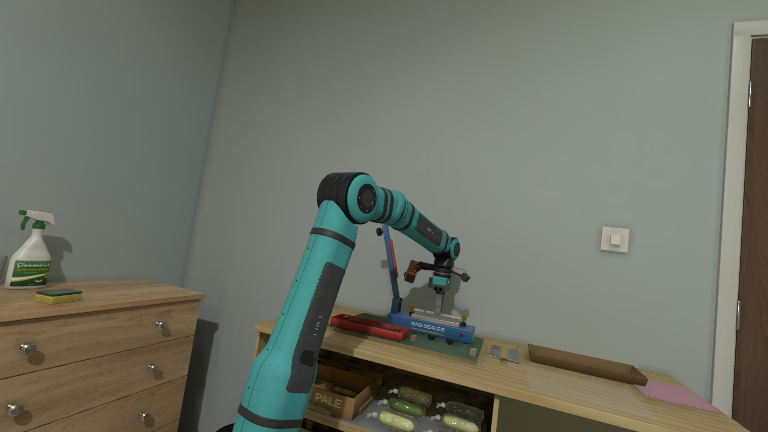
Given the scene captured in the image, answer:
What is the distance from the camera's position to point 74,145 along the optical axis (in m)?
1.39

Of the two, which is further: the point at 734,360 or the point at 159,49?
the point at 159,49

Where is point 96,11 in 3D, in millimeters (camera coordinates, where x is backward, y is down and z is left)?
(-1418, -824, 1159)

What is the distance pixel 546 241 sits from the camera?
1.35m

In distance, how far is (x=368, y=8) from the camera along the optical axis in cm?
174.9

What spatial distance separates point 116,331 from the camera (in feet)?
3.99

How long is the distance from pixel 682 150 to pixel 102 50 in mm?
2269

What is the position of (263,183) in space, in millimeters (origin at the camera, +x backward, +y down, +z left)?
(-1831, -169, 627)

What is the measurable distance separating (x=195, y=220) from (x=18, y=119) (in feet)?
2.76

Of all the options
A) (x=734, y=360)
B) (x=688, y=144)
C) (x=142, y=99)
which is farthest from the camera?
(x=142, y=99)

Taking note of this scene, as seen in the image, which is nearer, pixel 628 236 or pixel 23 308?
pixel 23 308

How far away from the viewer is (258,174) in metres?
1.85

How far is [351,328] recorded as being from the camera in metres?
1.13

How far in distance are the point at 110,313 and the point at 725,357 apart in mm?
2021

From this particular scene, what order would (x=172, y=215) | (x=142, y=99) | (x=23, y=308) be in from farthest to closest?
(x=172, y=215) → (x=142, y=99) → (x=23, y=308)

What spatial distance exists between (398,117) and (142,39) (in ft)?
3.98

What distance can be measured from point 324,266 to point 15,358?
96.6cm

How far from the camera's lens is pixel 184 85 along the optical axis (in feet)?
5.95

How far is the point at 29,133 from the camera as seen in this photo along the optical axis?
1.26 meters

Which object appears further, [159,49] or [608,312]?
[159,49]

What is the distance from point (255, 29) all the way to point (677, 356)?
242.2cm

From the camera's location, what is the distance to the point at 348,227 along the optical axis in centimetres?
77.7

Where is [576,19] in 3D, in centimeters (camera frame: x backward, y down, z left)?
(-141.3, -79.0, -77.4)
